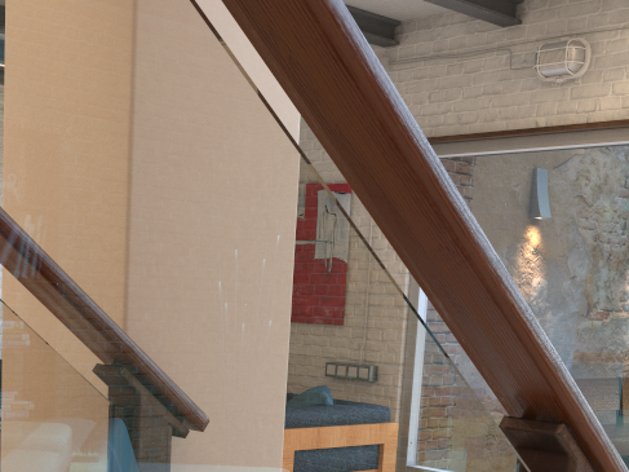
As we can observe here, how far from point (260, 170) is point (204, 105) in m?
0.08

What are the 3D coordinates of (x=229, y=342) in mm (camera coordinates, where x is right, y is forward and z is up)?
(-78, 1047, -96)

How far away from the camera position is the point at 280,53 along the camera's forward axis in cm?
114

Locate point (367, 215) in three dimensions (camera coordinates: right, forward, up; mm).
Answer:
(345, 7761, 121)

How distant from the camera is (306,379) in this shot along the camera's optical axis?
1121 millimetres

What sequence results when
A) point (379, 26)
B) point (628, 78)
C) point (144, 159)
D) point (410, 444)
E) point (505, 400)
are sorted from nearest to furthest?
point (144, 159), point (410, 444), point (505, 400), point (628, 78), point (379, 26)

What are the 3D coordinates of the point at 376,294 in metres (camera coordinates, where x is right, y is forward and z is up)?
(0.06, 1.20, -0.06)

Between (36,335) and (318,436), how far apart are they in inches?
13.8

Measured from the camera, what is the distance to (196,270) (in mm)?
1018

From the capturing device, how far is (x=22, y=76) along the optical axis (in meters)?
0.89

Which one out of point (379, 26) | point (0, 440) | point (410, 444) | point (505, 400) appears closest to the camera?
point (0, 440)

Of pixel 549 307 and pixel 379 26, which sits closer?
pixel 549 307

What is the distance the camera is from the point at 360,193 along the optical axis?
49.3 inches

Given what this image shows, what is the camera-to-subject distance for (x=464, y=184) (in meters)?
7.37

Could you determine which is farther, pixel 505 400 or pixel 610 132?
pixel 610 132

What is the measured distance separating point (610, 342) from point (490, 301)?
5.50m

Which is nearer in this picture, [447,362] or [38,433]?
[38,433]

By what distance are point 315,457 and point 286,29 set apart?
41 centimetres

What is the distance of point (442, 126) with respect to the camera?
741cm

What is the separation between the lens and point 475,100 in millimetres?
7252

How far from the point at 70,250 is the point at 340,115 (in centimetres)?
35

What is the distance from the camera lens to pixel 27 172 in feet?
2.93

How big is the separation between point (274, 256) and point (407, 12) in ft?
21.5
